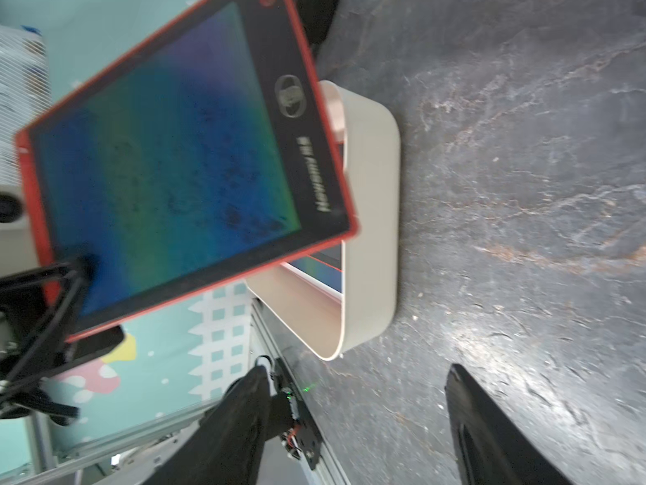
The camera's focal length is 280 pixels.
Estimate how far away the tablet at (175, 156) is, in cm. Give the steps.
Actual span ≈ 14.0 cm
Endpoints: (135, 47), (222, 282)
Span in the image = √((222 - 135)² + (282 - 47)²) = 251 px
Distance from the camera = focal length · actual span / span in the image = 280 · 14.0 / 251 = 15.6 cm
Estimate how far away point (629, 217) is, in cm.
15.1
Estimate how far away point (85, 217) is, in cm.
18.3
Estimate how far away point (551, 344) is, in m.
0.18
